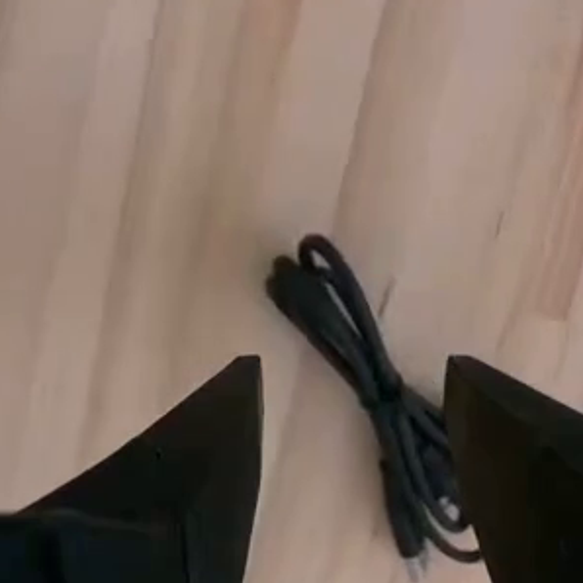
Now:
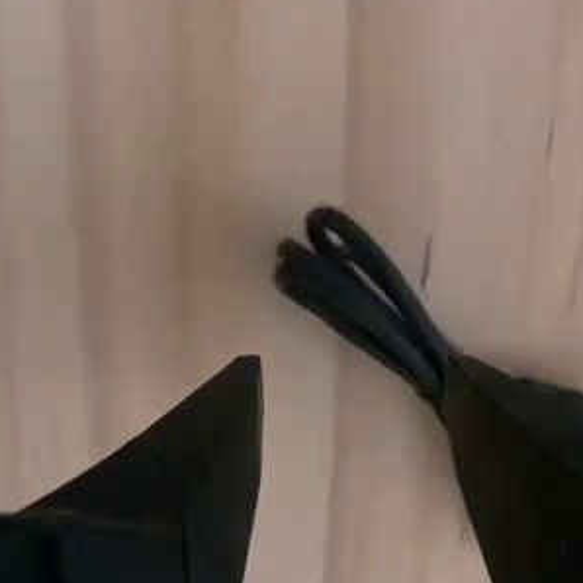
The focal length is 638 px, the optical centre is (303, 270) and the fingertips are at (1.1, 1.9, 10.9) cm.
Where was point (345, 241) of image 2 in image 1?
[328, 265]
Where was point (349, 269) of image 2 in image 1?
[325, 289]
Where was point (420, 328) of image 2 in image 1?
[373, 348]
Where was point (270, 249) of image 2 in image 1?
[267, 261]
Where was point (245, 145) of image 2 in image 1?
[265, 170]
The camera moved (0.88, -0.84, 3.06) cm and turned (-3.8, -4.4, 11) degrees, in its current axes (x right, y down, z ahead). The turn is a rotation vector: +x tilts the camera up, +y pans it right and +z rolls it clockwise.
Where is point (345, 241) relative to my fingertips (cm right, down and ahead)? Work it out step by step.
In image 1: (328, 265)
Lens distortion: small
With the camera's turn undone = (328, 265) rotated by (3.8, 4.4, -11) degrees = (372, 213)
Shift in y = 213 − 241 = -28 px
Pixels from centre = 213 − 270 = -57 px
Depth = (focal length × move down − pixels from centre × move ahead) / shift = (638 × (-0.84) − (-57) × 3.06) / (-28) = (-535.92 − (-174.42)) / (-28) = -361.5 / (-28) = 12.9 cm
Right of the camera = (x − centre x) × depth / focal length = (345 − 303) × 12.9 / 638 = 0.8 cm
Down from the camera = (y − centre y) × depth / focal length = (241 − 270) × 12.9 / 638 = -0.6 cm
From the fingertips = (right, down, depth) − fingertips = (0.8, -0.6, 12.9) − (1.1, 1.9, 10.9) = (-0.3, -2.5, 2.0) cm
Between the fingers? no
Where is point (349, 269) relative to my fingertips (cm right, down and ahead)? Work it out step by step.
In image 1: (325, 289)
Lens distortion: small
With the camera's turn undone = (325, 289) rotated by (3.8, 4.4, -11) degrees = (373, 238)
Shift in y = 238 − 269 = -31 px
Pixels from centre = 238 − 270 = -32 px
Depth = (focal length × move down − pixels from centre × move ahead) / shift = (638 × (-0.84) − (-32) × 3.06) / (-31) = (-535.92 − (-97.92)) / (-31) = -438 / (-31) = 14.1 cm
Right of the camera = (x − centre x) × depth / focal length = (349 − 303) × 14.1 / 638 = 1.0 cm
Down from the camera = (y − centre y) × depth / focal length = (269 − 270) × 14.1 / 638 = 0.0 cm
From the fingertips = (right, down, depth) − fingertips = (1.0, 0.0, 14.1) − (1.1, 1.9, 10.9) = (-0.1, -1.9, 3.2) cm
Between the fingers? no
